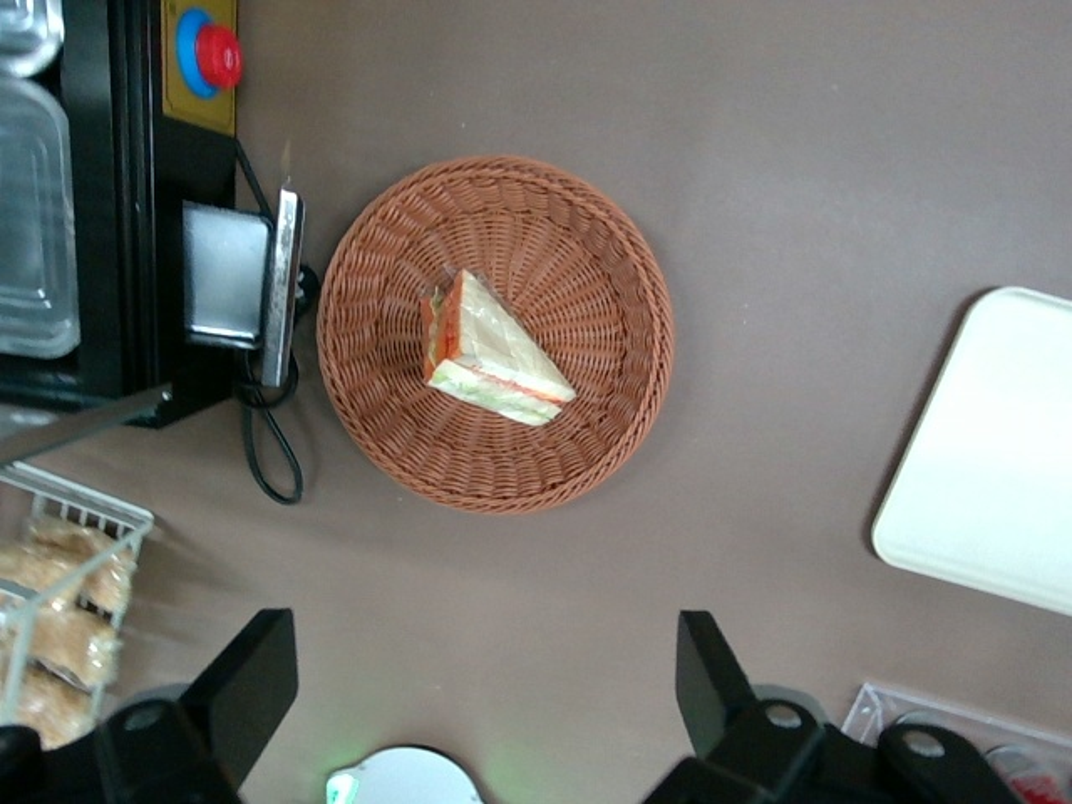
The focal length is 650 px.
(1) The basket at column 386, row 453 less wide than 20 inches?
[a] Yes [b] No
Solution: a
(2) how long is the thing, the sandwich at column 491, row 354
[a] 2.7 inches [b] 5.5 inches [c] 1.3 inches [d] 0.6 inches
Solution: b
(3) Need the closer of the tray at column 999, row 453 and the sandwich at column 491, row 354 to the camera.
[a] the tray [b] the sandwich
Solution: b
